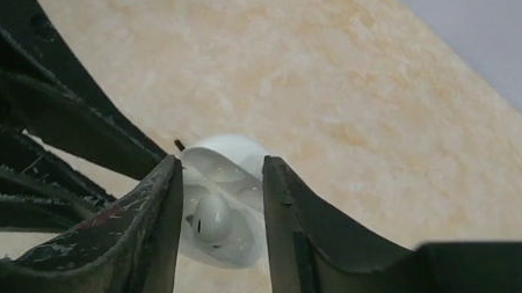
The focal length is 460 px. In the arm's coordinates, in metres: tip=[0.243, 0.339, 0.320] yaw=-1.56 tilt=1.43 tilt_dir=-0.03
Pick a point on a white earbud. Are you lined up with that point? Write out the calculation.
White earbud: pixel (211, 217)
Where the gripper would land if it went straight down: (225, 163)
Gap right in the image ≈ 0.000 m
Gap up in the image ≈ -0.014 m
Image right, in the arm's axes = (cos(yaw), sin(yaw)) = (cos(-1.56), sin(-1.56)) = (0.011, -1.000)
Image up, in the arm's axes = (-sin(yaw), cos(yaw)) = (1.000, 0.011)
Move = gap right × image right + gap up × image up = 0.000 × (0.011, -1.000) + (-0.014) × (1.000, 0.011) = (-0.014, 0.000) m
Goal = tip + move = (0.243, 0.339) + (-0.014, 0.000) = (0.229, 0.339) m
Length of the move = √((-0.014)² + 0.000²) = 0.014 m
Lined up (within 0.02 m)? 0.014 < 0.02, so yes
